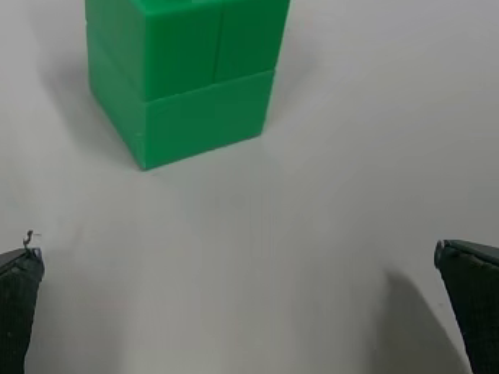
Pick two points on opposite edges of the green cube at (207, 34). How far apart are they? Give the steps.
Real size ≈ 4.1 cm
Opposite edges: (87, 42), (283, 30)
Size in pixels = √((283 - 87)² + (42 - 30)²) = 196 px
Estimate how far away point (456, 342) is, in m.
0.103
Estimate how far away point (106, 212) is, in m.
0.115
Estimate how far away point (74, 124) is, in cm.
13.0
